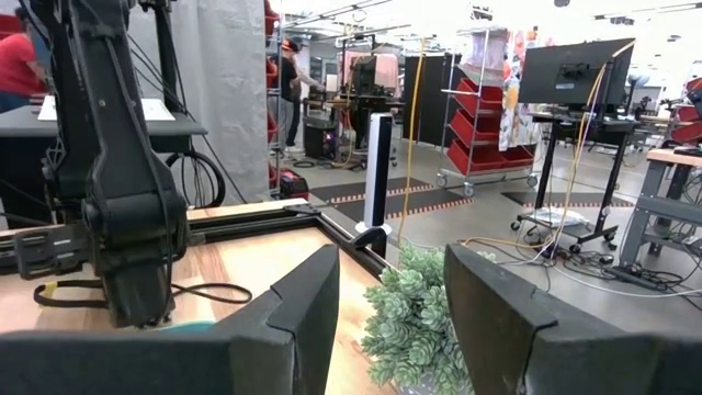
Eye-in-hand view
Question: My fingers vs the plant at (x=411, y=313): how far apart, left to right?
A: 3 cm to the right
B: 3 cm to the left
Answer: A

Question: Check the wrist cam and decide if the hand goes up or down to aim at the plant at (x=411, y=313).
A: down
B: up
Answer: A

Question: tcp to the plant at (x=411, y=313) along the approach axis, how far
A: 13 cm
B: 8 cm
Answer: A

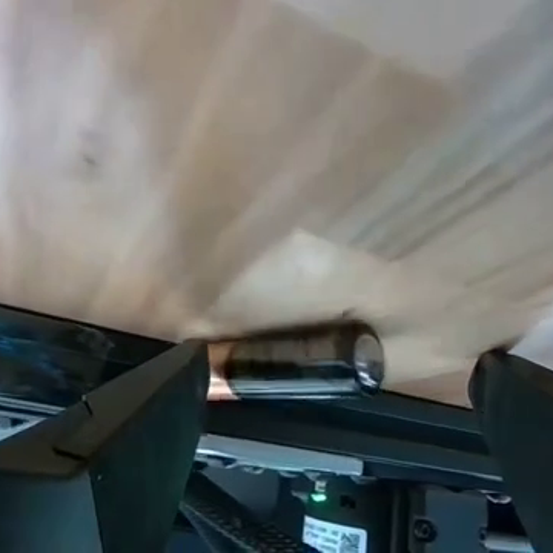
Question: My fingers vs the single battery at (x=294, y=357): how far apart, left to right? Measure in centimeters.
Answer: 1 cm to the left

